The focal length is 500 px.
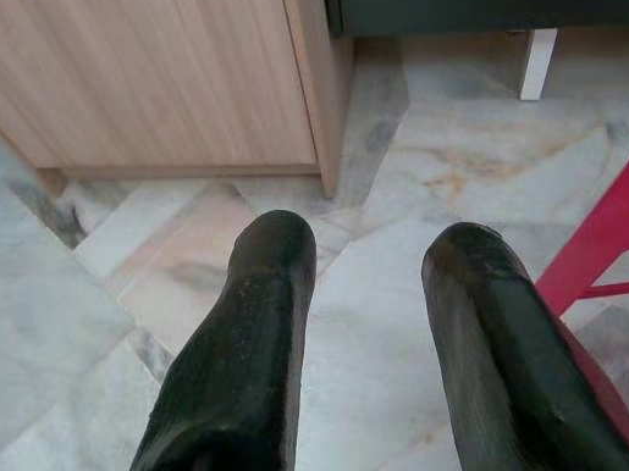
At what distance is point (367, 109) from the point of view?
1.03 metres

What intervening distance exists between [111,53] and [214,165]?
24.6 cm

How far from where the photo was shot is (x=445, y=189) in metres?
0.88

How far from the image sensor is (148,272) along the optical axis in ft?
2.84

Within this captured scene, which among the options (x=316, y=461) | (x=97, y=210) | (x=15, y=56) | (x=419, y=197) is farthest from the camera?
(x=97, y=210)

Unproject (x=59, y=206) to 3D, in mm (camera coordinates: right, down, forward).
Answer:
(-508, -57, 998)

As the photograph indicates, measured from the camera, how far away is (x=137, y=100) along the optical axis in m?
0.77

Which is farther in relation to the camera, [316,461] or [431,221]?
[431,221]

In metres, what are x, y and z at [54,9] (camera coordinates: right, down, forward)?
(-0.340, -0.297, 0.650)

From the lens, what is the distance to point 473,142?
0.93m

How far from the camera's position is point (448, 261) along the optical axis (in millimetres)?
89

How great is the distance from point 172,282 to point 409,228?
1.353ft

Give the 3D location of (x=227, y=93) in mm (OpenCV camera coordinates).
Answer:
(-127, -209, 728)

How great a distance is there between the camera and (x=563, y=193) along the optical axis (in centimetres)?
83.1

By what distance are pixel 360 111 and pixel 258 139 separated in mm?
313

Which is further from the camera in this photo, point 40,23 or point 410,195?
point 410,195

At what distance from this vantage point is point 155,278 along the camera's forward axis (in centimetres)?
85.6

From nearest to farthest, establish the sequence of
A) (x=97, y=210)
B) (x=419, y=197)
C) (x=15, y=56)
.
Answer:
1. (x=15, y=56)
2. (x=419, y=197)
3. (x=97, y=210)

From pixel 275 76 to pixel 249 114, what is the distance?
8.8 centimetres

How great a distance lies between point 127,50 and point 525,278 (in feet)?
2.39

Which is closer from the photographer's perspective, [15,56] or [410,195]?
[15,56]

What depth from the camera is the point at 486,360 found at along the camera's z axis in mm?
66

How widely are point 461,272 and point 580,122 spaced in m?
0.99
